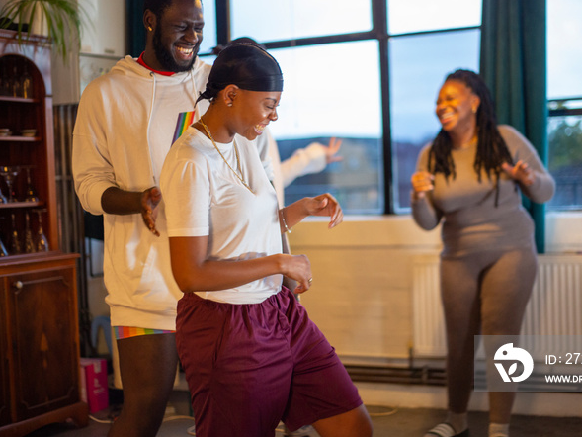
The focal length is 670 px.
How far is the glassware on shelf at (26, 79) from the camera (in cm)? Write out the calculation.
Opposite edges: (26, 64), (27, 98)
Physical size ≈ 16.7 cm
Apparent size = √((27 - 26)² + (98 - 64)²) = 34 px
Distance from the camera = focal length × physical size / apparent size = 670 × 16.7 / 34 = 329.1 cm
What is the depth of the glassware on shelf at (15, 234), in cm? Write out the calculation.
Opposite edges: (11, 213), (16, 254)
Physical size ≈ 20.2 cm
Apparent size = √((16 - 11)² + (254 - 213)²) = 41 px
Distance from the camera = focal length × physical size / apparent size = 670 × 20.2 / 41 = 330.1 cm
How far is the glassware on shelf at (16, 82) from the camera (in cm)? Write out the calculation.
Opposite edges: (16, 65), (17, 97)
Physical size ≈ 15.3 cm
Apparent size = √((17 - 16)² + (97 - 65)²) = 32 px
Distance from the camera = focal length × physical size / apparent size = 670 × 15.3 / 32 = 320.3 cm
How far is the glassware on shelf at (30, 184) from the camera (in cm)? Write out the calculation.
Opposite edges: (30, 167), (30, 201)
Physical size ≈ 17.0 cm
Apparent size = 201 - 167 = 34 px
Distance from the camera = focal length × physical size / apparent size = 670 × 17.0 / 34 = 335.0 cm
